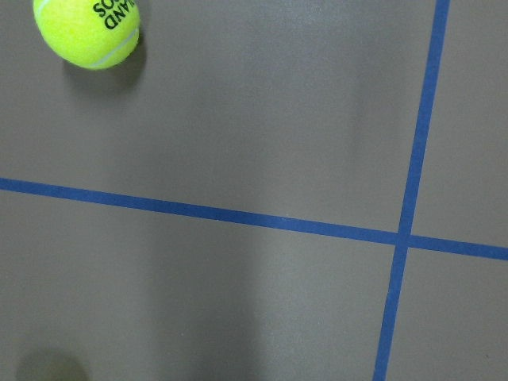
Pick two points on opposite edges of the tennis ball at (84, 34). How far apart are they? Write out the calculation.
Actual span: about 6.4 cm
Edges: (42, 34), (138, 34)
Apparent span = 138 - 42 = 96 px
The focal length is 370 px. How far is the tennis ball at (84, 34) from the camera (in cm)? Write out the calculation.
Depth = focal length * actual span / apparent span = 370 * 6.4 / 96 = 24.7 cm
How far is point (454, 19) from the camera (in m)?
0.29
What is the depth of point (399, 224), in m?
0.30
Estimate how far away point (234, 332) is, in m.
0.31
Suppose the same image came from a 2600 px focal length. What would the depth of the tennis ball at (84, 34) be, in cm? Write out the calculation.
Depth = focal length * actual span / apparent span = 2600 * 6.4 / 96 = 173.3 cm
